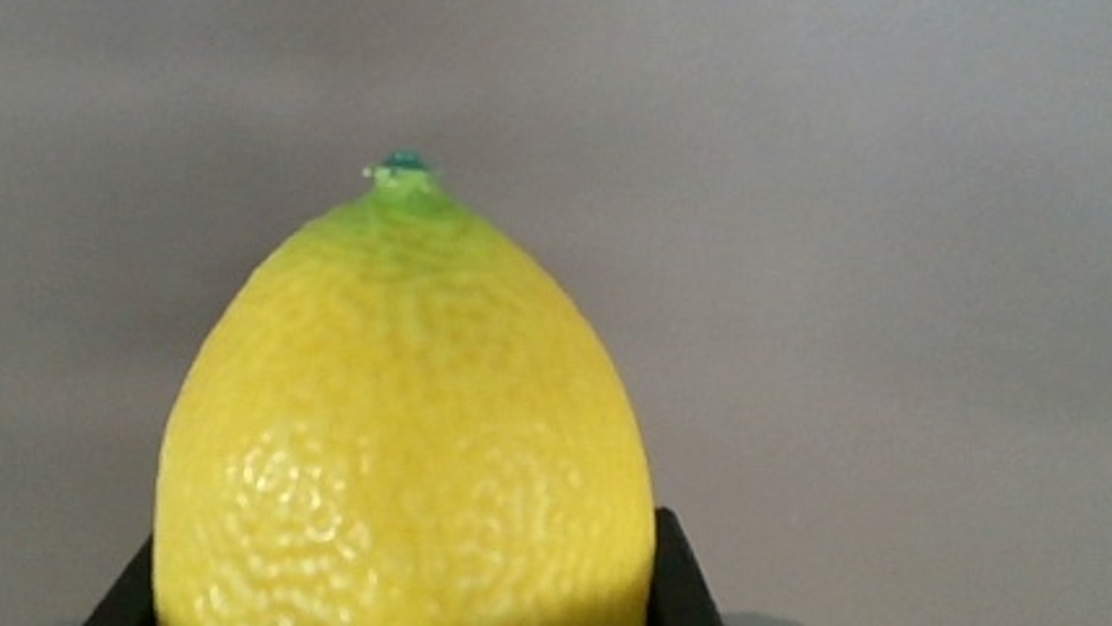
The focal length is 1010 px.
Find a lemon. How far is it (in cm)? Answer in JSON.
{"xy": [404, 531], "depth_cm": 10.4}
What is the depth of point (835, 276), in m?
0.308
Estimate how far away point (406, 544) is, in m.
0.103
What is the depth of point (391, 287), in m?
0.117
